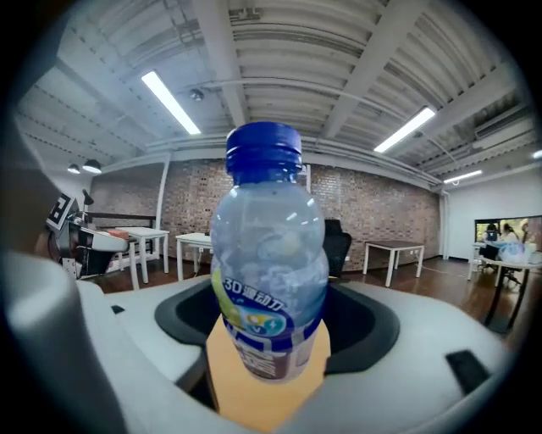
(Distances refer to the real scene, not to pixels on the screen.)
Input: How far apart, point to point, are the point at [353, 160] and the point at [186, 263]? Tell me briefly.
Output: Just about 3.87 m.
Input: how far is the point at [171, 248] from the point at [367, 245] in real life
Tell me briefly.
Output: Straight line: 3.86 m.
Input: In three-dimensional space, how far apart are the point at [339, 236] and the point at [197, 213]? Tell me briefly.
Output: roughly 2.29 m
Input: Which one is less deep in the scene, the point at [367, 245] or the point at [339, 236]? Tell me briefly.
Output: Looks like the point at [339, 236].
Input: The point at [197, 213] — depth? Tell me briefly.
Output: It's 2.18 m away.
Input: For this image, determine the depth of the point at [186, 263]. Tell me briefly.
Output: 2.08 m or so.
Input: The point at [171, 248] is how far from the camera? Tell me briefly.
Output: 2.12 m.
